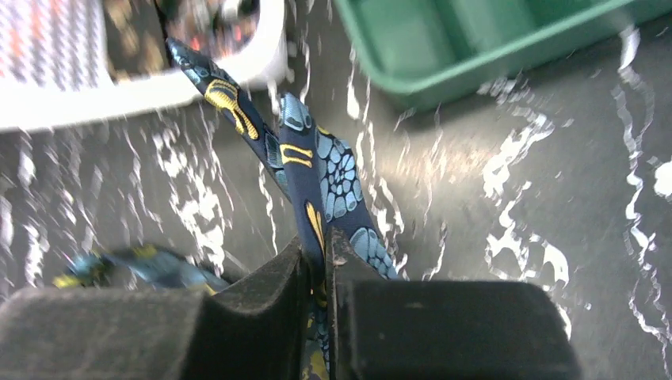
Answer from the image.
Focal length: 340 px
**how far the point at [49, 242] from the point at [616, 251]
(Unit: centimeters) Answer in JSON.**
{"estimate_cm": 51.9}

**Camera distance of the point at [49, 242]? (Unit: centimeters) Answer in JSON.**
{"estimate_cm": 36.5}

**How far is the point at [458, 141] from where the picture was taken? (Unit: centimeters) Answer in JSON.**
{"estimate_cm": 26.4}

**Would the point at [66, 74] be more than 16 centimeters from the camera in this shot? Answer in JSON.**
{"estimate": true}

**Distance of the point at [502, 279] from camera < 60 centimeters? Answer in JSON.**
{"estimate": true}

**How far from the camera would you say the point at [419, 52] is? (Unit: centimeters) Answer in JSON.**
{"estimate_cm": 27.0}

